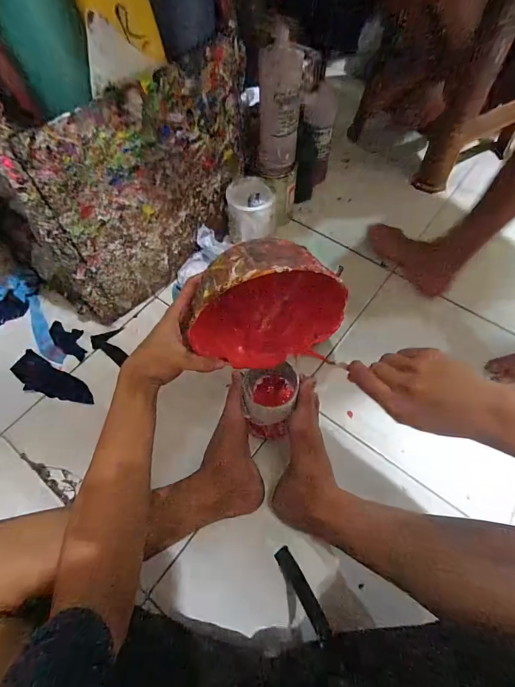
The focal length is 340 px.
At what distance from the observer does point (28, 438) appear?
0.631 meters

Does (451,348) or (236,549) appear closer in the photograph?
(236,549)

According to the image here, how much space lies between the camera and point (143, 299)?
75.5cm

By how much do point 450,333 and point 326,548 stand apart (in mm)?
542

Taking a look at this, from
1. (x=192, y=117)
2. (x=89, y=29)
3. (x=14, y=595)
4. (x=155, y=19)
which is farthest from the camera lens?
(x=192, y=117)

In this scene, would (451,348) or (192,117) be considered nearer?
(192,117)

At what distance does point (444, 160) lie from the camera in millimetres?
859

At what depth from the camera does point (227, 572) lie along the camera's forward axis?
1.709 ft

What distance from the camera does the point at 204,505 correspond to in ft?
1.574

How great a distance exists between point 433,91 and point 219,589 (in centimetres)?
114.1

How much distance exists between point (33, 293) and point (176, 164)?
44.6 centimetres

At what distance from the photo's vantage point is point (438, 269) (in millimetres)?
750

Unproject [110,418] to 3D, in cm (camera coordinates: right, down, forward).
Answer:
(-16.5, 8.4, 37.5)

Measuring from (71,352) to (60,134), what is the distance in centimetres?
42.2

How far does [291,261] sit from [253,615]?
0.513 metres

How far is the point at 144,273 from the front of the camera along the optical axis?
2.316ft

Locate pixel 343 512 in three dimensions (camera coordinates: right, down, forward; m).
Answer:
(0.114, 0.224, 0.444)

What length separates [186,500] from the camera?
1.541 feet

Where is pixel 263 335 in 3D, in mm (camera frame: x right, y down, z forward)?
(8, -10, 429)

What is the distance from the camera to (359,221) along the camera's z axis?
0.935m

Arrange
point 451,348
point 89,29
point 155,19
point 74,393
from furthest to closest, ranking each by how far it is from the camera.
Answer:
point 451,348, point 74,393, point 155,19, point 89,29

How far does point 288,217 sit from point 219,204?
0.196 meters

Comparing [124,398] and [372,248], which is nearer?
[124,398]
